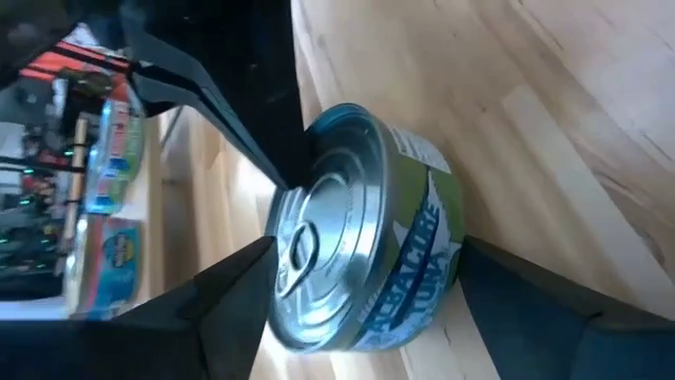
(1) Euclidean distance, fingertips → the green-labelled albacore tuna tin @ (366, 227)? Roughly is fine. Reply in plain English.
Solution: Straight-line range from the fingertips to the green-labelled albacore tuna tin @ (366, 227): 2 cm.
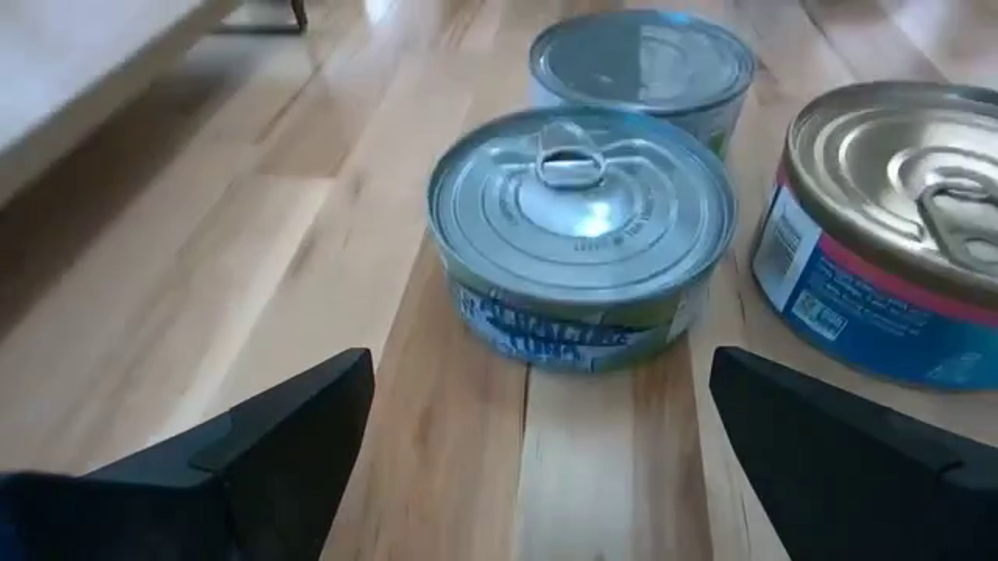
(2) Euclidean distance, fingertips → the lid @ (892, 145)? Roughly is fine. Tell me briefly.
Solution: Straight-line range from the fingertips to the lid @ (892, 145): 11 cm.
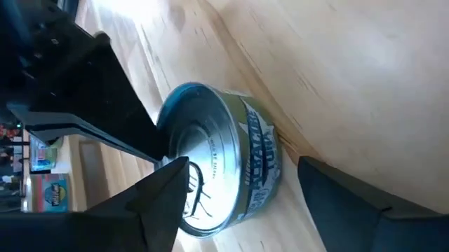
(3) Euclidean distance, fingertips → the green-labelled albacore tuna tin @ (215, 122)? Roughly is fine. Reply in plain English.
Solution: Straight-line range from the fingertips to the green-labelled albacore tuna tin @ (215, 122): 3 cm.
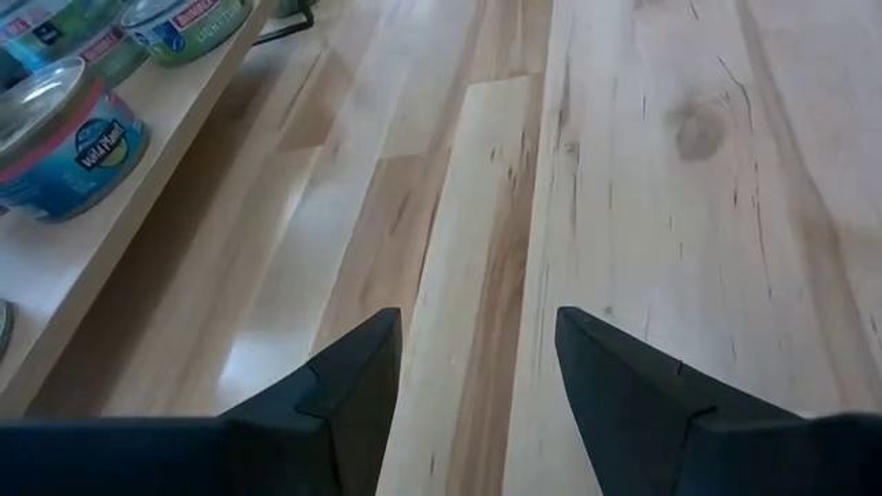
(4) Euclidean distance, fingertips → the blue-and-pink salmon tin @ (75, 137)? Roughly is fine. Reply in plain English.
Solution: Straight-line range from the fingertips to the blue-and-pink salmon tin @ (75, 137): 23 cm.
